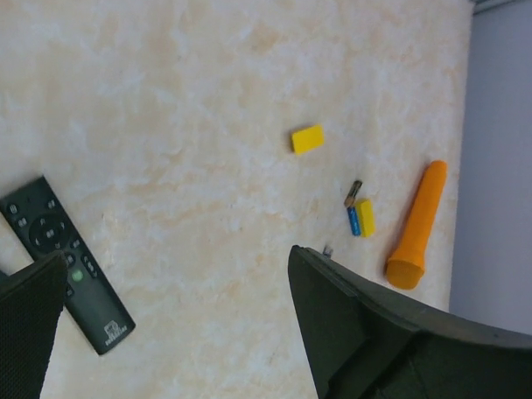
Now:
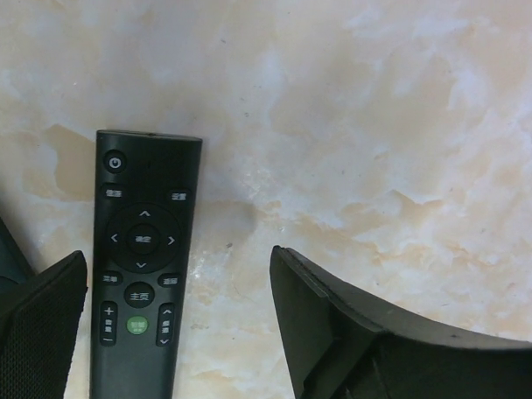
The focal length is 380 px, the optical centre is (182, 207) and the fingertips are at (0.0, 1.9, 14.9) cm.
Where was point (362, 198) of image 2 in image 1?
[149, 163]
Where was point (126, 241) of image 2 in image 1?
[43, 239]
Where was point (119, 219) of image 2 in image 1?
[33, 231]
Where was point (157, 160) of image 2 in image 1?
[30, 195]
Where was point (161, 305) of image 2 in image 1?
[81, 258]
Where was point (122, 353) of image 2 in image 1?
[81, 294]
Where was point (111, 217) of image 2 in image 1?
[29, 233]
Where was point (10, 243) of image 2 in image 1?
out of view
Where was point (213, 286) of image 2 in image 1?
[107, 240]
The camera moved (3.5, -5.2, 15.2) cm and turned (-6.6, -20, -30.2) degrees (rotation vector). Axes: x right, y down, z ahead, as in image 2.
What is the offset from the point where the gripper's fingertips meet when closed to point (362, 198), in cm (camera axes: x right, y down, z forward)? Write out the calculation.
Match in image 1: (149, 163)
Lens distortion: small
Corrected for the turn = (149, 163) rotated by (6.6, 20, 30.2) degrees = (320, 141)
Disparity in y = 141 - 198 = -57 px
Pixels from centre = 141 - 207 = -66 px
Depth = (focal length * move down - pixels from centre * move ahead) / disparity = (380 * (-5.2) - (-66) * 15.2) / (-57) = (-1976 - (-1003.2)) / (-57) = -972.8 / (-57) = 17.1 cm
Right of the camera = (x - centre x) * depth / focal length = (362 - 182) * 17.1 / 380 = 8.1 cm
Down from the camera = (y - centre y) * depth / focal length = (198 - 207) * 17.1 / 380 = -0.4 cm
From the fingertips = (right, down, depth) - fingertips = (8.1, -0.4, 17.1) - (0.0, 1.9, 14.9) = (8.1, -2.3, 2.2) cm
Would the fingertips close on that exact spot? no
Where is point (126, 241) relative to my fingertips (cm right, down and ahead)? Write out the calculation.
Match in image 1: (43, 239)
Lens distortion: small
Corrected for the turn = (43, 239) rotated by (6.6, 20, 30.2) degrees = (189, 159)
Disparity in y = 159 - 241 = -82 px
Pixels from centre = 159 - 207 = -48 px
Depth = (focal length * move down - pixels from centre * move ahead) / disparity = (380 * (-5.2) - (-48) * 15.2) / (-82) = (-1976 - (-729.6)) / (-82) = -1246.4 / (-82) = 15.2 cm
Right of the camera = (x - centre x) * depth / focal length = (126 - 182) * 15.2 / 380 = -2.2 cm
Down from the camera = (y - centre y) * depth / focal length = (241 - 207) * 15.2 / 380 = 1.4 cm
From the fingertips = (right, down, depth) - fingertips = (-2.2, 1.4, 15.2) - (0.0, 1.9, 14.9) = (-2.2, -0.5, 0.3) cm
Would the fingertips close on that exact spot? maybe
